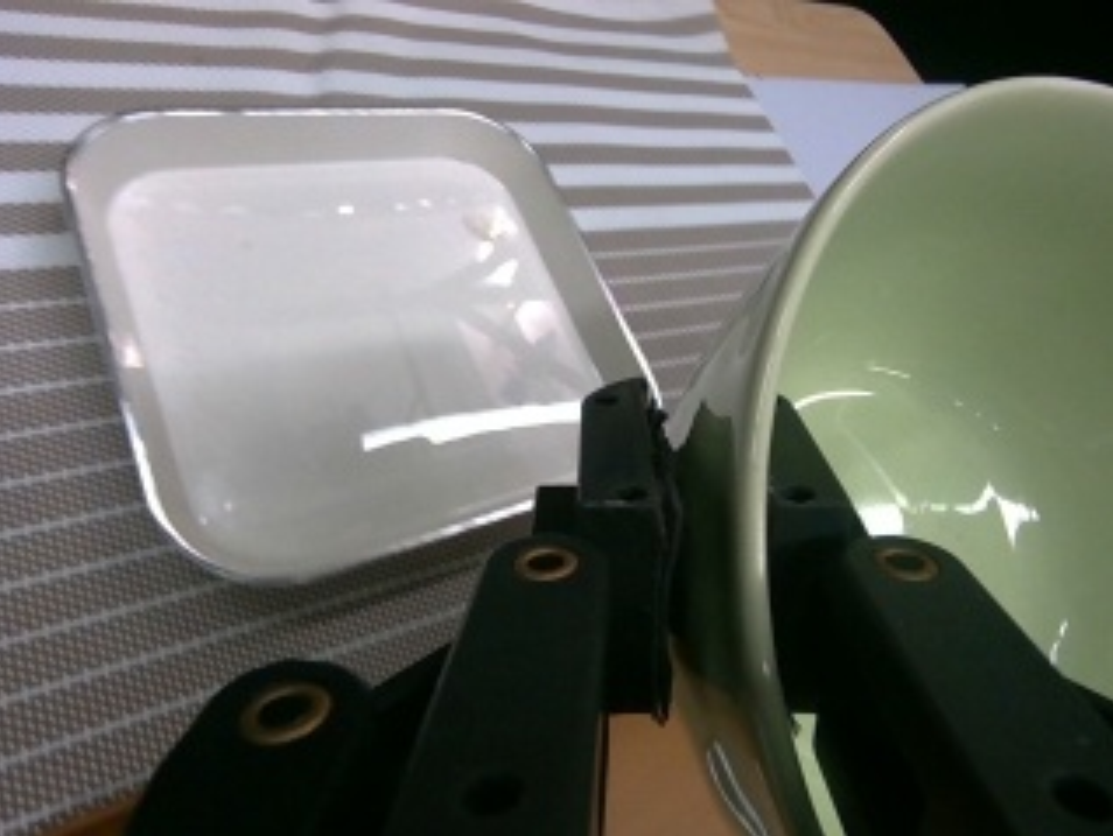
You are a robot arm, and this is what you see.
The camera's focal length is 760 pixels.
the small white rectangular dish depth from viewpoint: 24 cm
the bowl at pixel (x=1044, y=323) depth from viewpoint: 16 cm
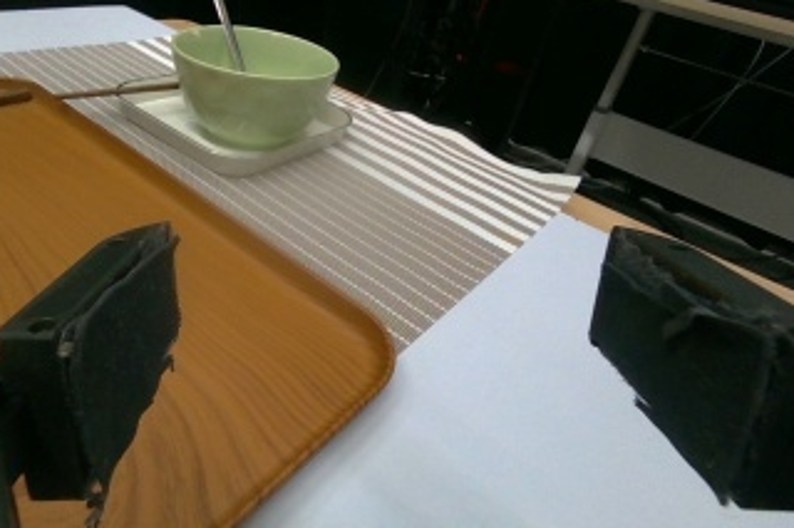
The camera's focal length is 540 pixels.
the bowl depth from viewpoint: 36 cm
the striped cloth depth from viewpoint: 37 cm
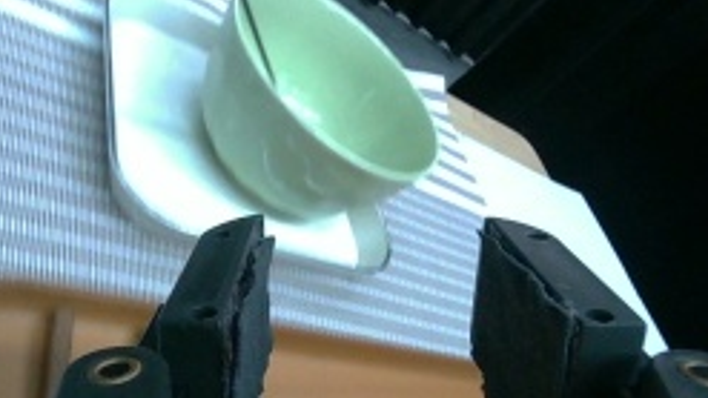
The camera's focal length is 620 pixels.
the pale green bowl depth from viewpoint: 24 cm
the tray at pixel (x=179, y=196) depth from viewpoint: 27 cm
